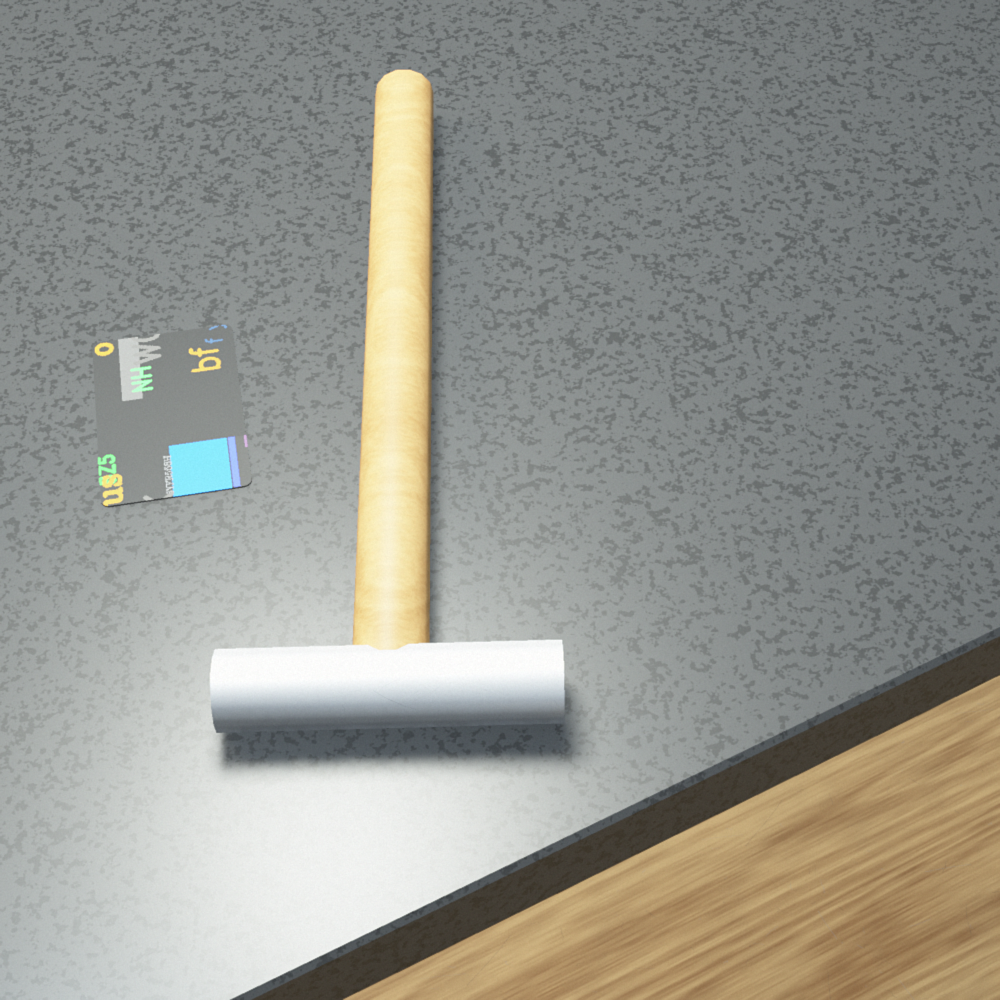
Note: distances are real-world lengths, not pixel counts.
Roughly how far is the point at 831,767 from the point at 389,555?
112.7 cm

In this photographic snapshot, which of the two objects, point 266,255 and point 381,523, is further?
point 266,255

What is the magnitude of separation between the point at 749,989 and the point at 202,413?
990 millimetres

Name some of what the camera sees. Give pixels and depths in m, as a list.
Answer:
- hammer (393, 509): 0.626 m

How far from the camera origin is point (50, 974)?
1.782ft

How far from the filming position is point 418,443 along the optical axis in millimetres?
651

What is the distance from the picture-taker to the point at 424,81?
2.600ft

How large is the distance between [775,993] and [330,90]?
958mm

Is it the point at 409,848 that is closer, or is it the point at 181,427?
the point at 409,848

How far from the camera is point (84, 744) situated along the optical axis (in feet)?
1.957

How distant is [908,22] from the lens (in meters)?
0.851

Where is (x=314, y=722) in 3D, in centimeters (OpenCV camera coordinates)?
(-5.8, 7.0, 58.4)

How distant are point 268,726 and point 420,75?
0.328m

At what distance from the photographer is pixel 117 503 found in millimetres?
664

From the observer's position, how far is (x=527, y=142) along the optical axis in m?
0.798

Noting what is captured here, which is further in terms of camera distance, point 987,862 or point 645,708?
point 987,862

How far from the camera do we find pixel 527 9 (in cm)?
86.4

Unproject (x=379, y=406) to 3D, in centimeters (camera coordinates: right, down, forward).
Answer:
(-4.3, -3.3, 66.1)
